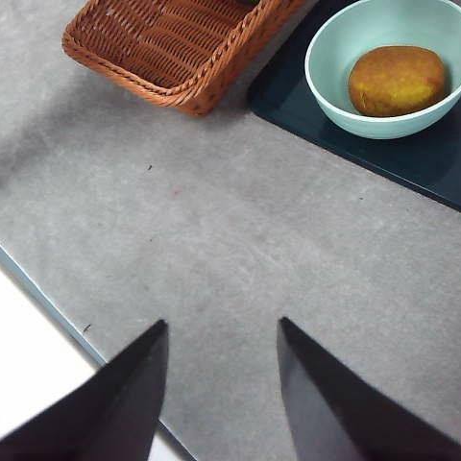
**Find: distance between gripper tips and the round orange-brown fruit.
[a] 16 cm
[b] 27 cm**
b

**Work out how far the gripper fingertips are from the bowl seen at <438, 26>.
[a] 18 cm
[b] 59 cm
[c] 10 cm
[d] 32 cm**
d

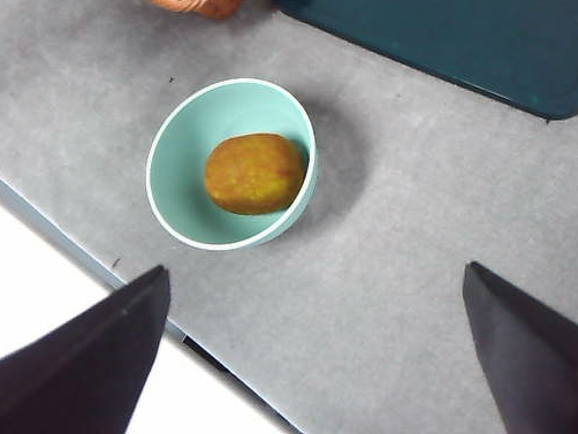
**Find: distance between gripper tips and the bowl seen at <229, 108>.
[a] 27 cm
[b] 55 cm**
a

**Work out how far the gripper fingertips are from the round orange-brown fruit.
[a] 37 cm
[b] 22 cm
[c] 13 cm
[d] 60 cm**
b

